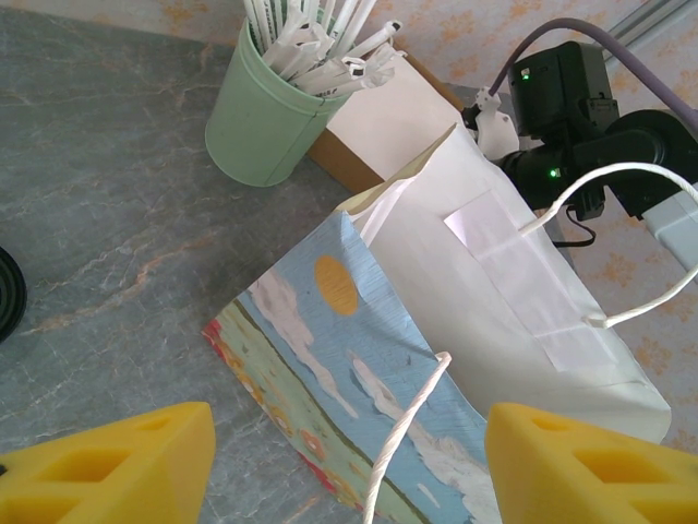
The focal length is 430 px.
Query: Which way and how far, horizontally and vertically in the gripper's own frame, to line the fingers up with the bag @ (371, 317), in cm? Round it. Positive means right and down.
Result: (1, 3)
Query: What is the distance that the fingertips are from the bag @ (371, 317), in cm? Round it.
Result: 10
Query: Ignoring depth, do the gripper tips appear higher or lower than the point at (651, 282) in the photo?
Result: lower
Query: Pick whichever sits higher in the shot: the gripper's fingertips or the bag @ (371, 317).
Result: the bag @ (371, 317)
